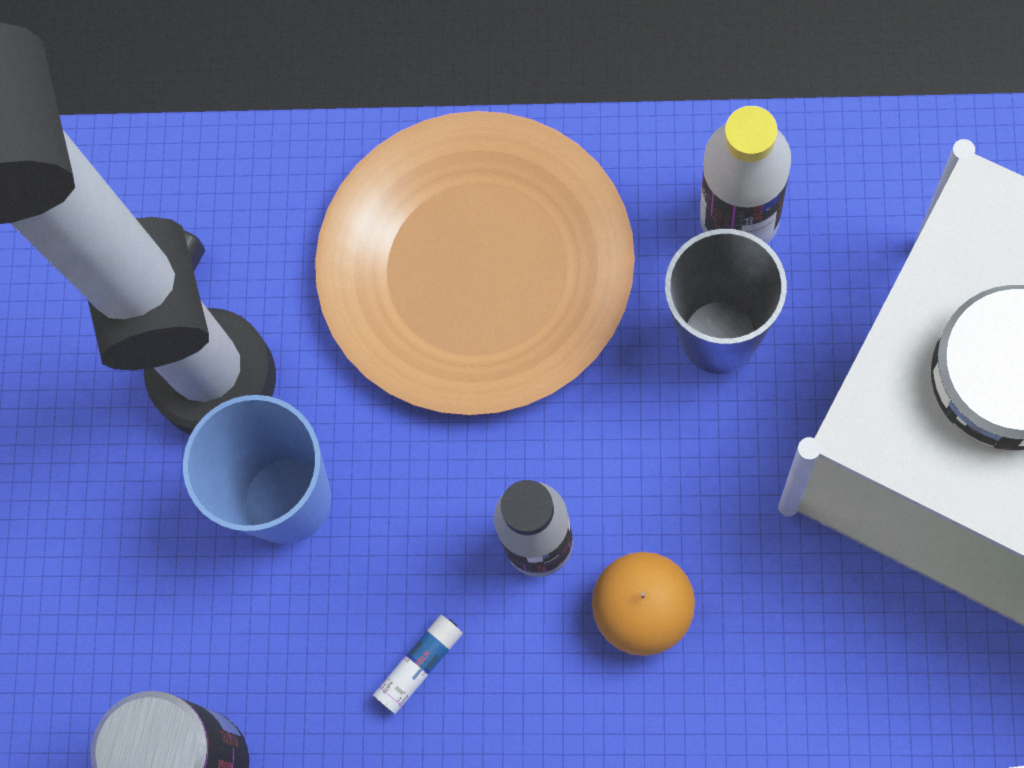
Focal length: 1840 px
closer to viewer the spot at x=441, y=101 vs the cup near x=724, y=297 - the cup near x=724, y=297
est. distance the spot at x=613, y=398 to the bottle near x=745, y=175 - 17.7 cm
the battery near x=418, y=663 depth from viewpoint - 112.9 cm
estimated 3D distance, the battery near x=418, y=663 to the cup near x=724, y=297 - 30.4 cm
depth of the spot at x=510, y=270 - 120.7 cm
